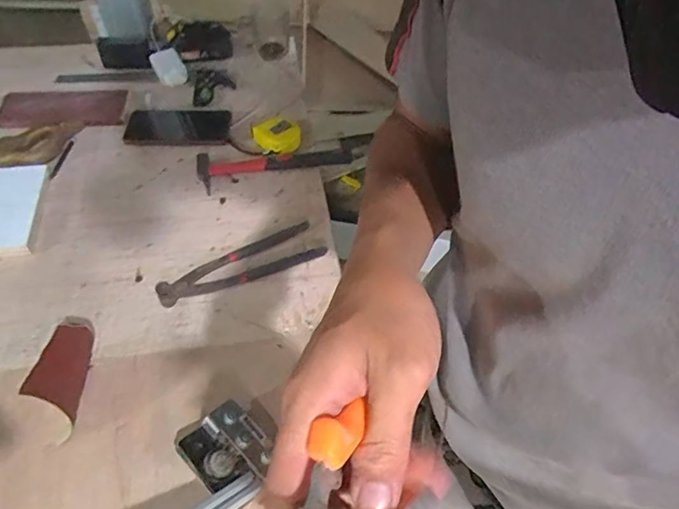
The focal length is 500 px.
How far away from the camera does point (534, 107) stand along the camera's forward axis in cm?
22.1

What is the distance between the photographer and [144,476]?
1.667 feet

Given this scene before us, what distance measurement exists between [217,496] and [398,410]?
1.063 feet

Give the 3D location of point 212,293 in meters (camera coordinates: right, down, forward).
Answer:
(-0.163, 0.050, 0.639)

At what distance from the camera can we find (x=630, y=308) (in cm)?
22.0

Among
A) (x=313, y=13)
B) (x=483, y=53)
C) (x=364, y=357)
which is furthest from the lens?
(x=313, y=13)

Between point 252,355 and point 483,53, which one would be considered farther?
point 252,355

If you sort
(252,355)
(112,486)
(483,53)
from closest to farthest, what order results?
(483,53), (112,486), (252,355)

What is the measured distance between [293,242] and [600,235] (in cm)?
50.8

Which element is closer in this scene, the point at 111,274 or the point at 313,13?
the point at 111,274

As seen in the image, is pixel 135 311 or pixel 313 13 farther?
pixel 313 13

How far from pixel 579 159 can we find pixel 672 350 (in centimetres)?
9.1

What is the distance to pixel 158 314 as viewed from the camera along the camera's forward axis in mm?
628

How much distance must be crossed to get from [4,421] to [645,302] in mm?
619

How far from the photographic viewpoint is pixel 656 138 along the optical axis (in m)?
0.184

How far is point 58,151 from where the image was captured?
2.642ft

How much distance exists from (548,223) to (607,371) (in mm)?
84

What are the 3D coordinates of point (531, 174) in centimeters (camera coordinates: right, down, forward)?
(8.9, -3.7, 23.2)

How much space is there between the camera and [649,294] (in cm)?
21.0

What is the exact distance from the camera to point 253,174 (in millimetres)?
776

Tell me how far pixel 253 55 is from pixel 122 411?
26.40 inches

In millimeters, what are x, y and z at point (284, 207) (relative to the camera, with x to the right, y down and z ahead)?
(-81, -68, 734)

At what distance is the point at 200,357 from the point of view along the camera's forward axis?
0.589 meters
